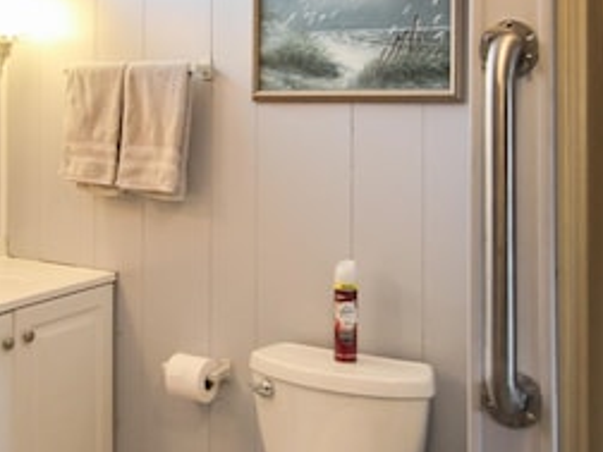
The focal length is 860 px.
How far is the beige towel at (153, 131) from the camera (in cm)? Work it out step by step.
Edges: (160, 63), (151, 196)
Real size ≈ 35.4 cm
Size in pixels = √((160 - 151)² + (196 - 63)²) = 133 px
Depth = focal length · real size / size in pixels = 860 · 35.4 / 133 = 228.9 cm
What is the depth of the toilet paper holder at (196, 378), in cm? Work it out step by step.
Edges: (161, 372), (229, 372)
Real size ≈ 18.4 cm
Size in pixels = 229 - 161 = 68 px
Depth = focal length · real size / size in pixels = 860 · 18.4 / 68 = 232.7 cm
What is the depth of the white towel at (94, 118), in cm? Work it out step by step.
Edges: (95, 64), (88, 187)
Real size ≈ 34.3 cm
Size in pixels = √((95 - 88)² + (187 - 64)²) = 123 px
Depth = focal length · real size / size in pixels = 860 · 34.3 / 123 = 239.8 cm
